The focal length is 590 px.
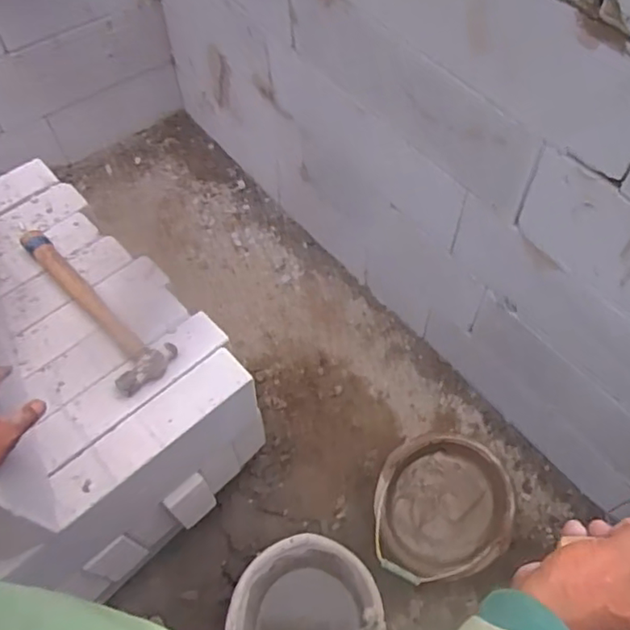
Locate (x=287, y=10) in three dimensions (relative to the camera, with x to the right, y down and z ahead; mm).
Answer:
(-50, -580, 1133)

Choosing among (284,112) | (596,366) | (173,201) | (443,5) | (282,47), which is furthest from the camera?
(173,201)

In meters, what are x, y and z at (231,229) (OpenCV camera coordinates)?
(-0.234, -0.242, 1.704)

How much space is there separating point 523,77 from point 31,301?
810 millimetres

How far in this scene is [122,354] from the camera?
92.8 centimetres

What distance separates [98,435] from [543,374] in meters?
0.826

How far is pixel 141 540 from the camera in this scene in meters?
1.081

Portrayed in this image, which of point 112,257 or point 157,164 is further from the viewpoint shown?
point 157,164

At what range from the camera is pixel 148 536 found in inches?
42.88

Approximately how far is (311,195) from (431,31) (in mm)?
734

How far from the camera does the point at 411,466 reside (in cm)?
125.9

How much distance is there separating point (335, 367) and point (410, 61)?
2.559 feet

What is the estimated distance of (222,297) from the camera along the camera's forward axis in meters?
1.615

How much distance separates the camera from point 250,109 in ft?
4.996

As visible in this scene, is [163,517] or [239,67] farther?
[239,67]

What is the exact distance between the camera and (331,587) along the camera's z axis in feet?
3.900

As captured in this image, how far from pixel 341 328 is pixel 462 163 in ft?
2.174

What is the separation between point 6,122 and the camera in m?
1.580

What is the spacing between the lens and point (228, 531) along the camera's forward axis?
1.327m

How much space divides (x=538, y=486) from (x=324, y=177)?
2.954ft

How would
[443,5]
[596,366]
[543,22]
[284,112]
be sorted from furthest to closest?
[284,112] → [596,366] → [443,5] → [543,22]

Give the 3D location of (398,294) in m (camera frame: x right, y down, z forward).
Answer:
(0.215, -0.053, 1.497)

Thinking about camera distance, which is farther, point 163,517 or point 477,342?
point 477,342
